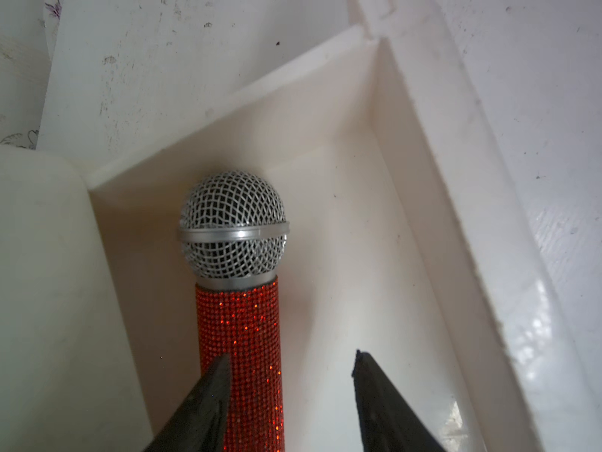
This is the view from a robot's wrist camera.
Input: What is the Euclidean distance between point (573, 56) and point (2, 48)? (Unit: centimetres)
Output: It comes to 54 cm.
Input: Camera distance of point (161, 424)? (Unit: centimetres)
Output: Roughly 19 cm.
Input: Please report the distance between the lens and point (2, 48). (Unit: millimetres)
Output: Looks like 282 mm.
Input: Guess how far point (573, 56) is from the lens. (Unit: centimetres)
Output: 17 cm from the camera.
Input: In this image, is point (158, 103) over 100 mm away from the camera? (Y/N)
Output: Y
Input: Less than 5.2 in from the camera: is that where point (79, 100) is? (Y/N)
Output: N
